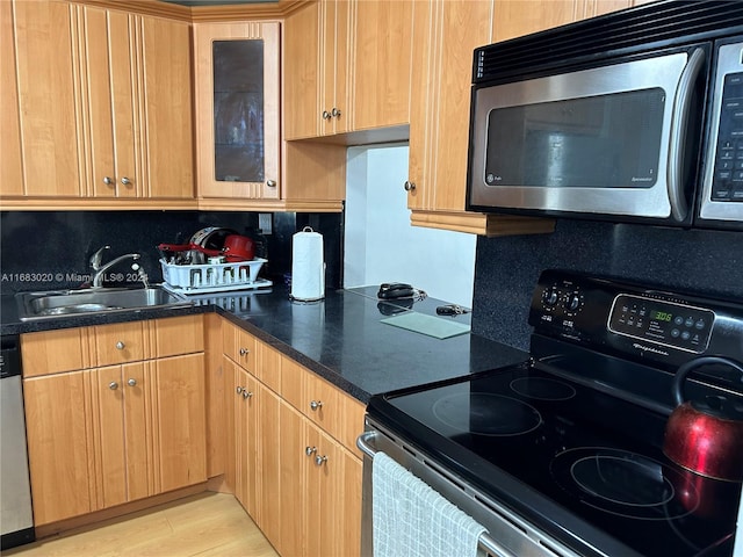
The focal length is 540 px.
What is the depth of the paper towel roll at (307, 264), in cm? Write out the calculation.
Edges: (309, 226), (306, 302)
Real size ≈ 32.3 cm
Size in pixels = √((309 - 306)² + (302 - 226)²) = 76 px
Depth = focal length × real size / size in pixels = 540 × 32.3 / 76 = 229.5 cm
